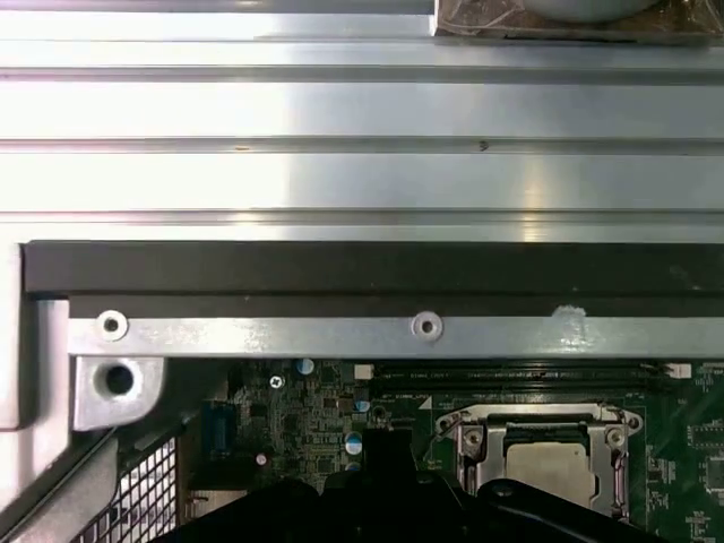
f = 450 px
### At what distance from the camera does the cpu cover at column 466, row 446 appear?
Looks like 21.5 centimetres.

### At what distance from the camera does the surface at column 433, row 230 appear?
Looks like 25.2 centimetres.

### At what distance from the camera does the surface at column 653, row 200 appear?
Looks like 25.3 centimetres.

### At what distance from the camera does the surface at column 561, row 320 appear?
Looks like 7.3 centimetres.

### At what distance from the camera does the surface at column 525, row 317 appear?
Looks like 7.3 centimetres.

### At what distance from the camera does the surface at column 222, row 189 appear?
Looks like 24.8 centimetres.

